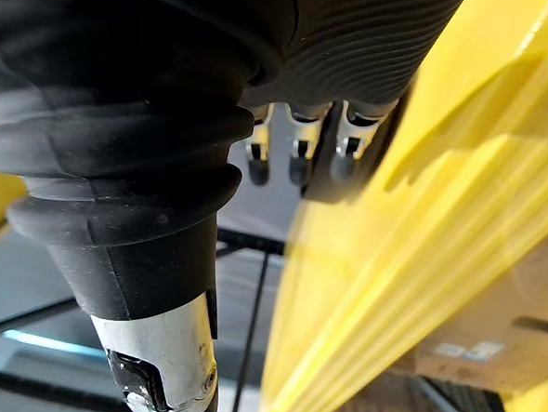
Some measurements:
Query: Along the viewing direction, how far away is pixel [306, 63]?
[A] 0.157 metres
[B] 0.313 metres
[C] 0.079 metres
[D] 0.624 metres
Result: C
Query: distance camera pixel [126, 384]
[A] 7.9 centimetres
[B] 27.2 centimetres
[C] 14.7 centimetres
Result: A
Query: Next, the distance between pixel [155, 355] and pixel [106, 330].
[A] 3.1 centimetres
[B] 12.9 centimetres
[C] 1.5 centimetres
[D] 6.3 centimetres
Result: C
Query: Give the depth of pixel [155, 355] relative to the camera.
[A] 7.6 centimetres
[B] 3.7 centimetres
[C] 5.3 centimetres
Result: A
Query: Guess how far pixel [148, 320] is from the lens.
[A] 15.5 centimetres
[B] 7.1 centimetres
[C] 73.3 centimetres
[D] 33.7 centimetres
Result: B
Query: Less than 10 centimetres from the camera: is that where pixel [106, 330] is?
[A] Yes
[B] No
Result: A
